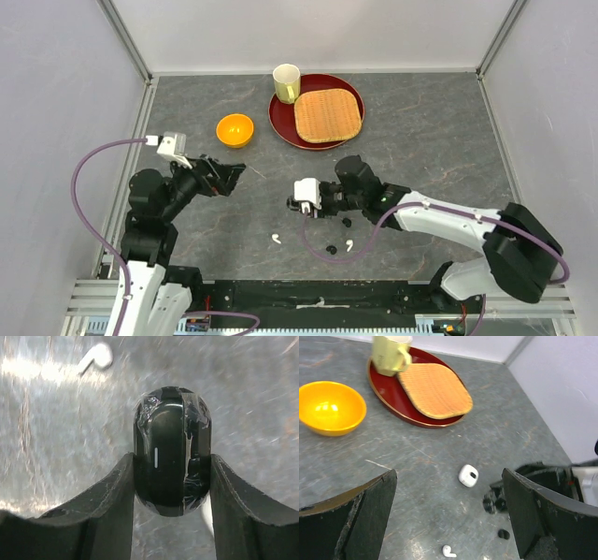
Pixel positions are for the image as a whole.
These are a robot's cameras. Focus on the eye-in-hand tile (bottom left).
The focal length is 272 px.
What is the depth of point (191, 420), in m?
0.127
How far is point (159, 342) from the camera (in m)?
0.239
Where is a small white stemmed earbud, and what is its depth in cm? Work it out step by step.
Position in the image: (97, 359)
Edges: (79, 362), (112, 353)
Size in the image = sqrt((112 - 79)**2 + (362 - 353)**2) = 34 px
Real size ~ 2.6 cm
Depth = focal length * real size / size in the image = 272 * 2.6 / 34 = 20.8 cm
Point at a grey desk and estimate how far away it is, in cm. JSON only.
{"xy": [269, 362], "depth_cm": 27.0}
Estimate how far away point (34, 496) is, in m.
0.202
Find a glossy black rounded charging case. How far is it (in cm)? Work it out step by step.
Position in the image: (171, 456)
Edges: (172, 386), (172, 516)
Size in the image = 516 - 386 = 130 px
Real size ~ 6.6 cm
Depth = focal length * real size / size in the image = 272 * 6.6 / 130 = 13.8 cm
